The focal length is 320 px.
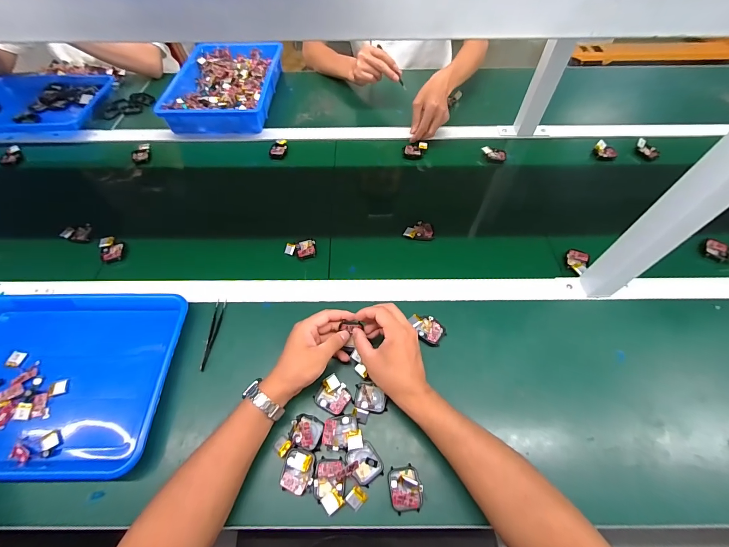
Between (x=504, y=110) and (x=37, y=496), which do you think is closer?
(x=37, y=496)

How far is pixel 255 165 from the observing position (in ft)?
2.351

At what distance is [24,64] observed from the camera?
0.910 metres

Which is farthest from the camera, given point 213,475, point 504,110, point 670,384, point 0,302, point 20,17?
point 504,110

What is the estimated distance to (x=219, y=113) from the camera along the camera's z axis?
750 mm

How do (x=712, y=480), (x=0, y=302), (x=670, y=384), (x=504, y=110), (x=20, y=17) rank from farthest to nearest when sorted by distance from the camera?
(x=504, y=110) → (x=0, y=302) → (x=670, y=384) → (x=712, y=480) → (x=20, y=17)

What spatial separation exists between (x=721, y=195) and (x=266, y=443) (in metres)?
0.596

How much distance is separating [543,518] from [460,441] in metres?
0.099

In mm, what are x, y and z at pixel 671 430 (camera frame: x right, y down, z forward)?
(403, 206, 424)

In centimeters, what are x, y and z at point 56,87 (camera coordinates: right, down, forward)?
(-79.0, -47.8, 83.1)

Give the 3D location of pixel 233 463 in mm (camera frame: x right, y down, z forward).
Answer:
(-151, 219, 372)

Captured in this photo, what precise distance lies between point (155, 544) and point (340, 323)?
296 mm

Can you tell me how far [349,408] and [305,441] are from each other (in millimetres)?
69

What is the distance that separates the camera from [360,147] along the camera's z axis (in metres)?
0.754

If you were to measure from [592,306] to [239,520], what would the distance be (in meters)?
0.581

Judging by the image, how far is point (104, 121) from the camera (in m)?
0.801

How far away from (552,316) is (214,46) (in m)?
1.051

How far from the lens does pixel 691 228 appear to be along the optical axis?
1.263 ft

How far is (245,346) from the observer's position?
50.3cm

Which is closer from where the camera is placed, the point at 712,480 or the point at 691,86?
the point at 712,480

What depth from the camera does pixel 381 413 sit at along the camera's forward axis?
0.440 meters

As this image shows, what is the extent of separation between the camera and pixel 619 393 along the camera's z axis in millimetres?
451

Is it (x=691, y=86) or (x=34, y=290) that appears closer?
(x=34, y=290)
